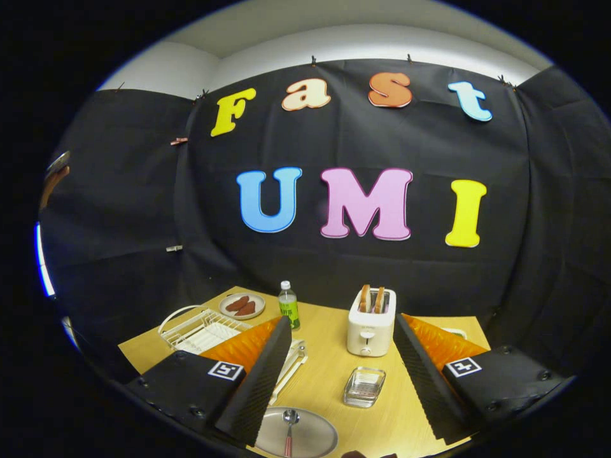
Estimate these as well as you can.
far object the point at (349, 340) vs the point at (259, 282) ... The point at (259, 282).
the point at (367, 81) distance to camera ... 0.65 m.
depth difference (the point at (266, 231) farther than the point at (373, 314)) ... 0.45 m.
the point at (244, 180) range from camera ... 0.92 m.
the point at (515, 263) range from camera ... 0.53 m.
